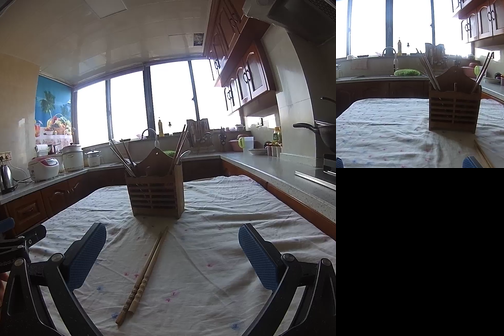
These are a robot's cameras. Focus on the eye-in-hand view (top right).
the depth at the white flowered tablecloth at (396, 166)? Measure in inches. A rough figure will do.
roughly 10 in
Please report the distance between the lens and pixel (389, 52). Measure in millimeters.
roughly 2075 mm
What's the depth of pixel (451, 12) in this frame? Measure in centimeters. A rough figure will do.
roughly 216 cm
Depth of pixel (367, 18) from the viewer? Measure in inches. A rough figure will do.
roughly 81 in
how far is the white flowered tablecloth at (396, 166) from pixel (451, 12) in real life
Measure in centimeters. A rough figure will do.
roughly 242 cm
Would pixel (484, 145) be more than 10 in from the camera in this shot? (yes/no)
yes
